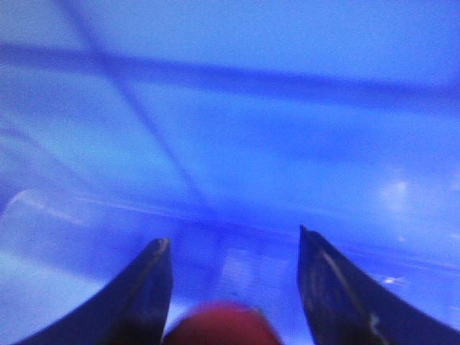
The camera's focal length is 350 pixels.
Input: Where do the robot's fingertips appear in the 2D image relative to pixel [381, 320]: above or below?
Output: In the 2D image, the robot's fingertips are above pixel [381, 320].
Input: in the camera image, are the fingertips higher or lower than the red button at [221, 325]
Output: The fingertips are higher in the camera image.
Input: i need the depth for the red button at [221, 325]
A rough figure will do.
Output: That's 11 cm.
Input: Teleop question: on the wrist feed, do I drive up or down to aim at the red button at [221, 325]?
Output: Needs to go down.
